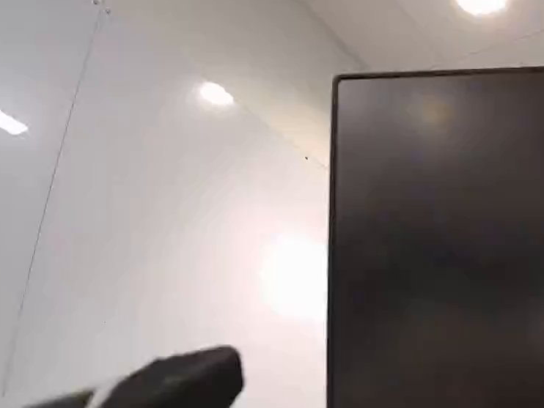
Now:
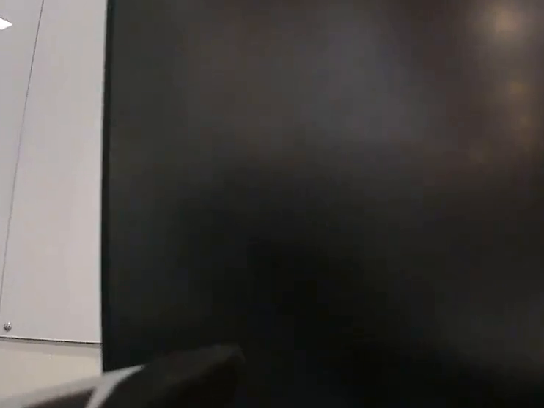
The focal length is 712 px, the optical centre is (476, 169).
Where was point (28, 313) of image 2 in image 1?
out of view
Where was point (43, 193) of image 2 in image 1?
[34, 378]
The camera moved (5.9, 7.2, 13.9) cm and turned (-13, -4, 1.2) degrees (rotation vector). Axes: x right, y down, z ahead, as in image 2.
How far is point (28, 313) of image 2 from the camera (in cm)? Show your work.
In image 1: out of view, so can't triangulate
Depth ≈ 125.3 cm
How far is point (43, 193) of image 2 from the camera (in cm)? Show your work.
In image 1: (34, 378)
Lens distortion: too large to triangulate
Depth ≈ 132.5 cm
